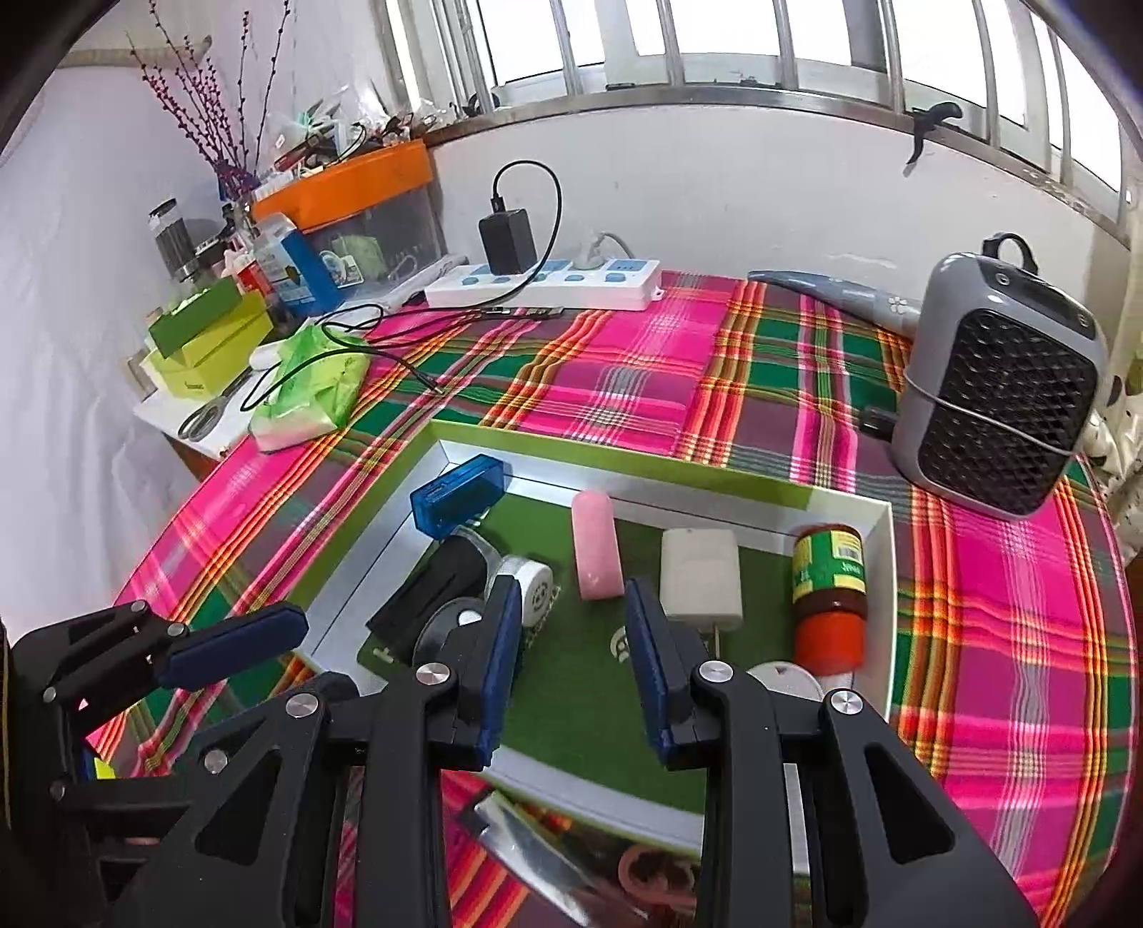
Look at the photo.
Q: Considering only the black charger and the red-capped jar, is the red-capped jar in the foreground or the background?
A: the foreground
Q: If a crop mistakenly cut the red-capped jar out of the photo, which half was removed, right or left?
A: right
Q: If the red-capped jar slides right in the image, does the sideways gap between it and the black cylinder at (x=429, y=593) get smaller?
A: no
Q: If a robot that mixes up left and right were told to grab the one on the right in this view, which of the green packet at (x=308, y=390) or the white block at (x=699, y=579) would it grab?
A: the green packet
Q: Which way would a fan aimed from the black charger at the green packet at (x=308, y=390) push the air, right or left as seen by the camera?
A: left
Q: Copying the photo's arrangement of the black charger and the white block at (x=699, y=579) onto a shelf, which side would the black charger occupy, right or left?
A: left
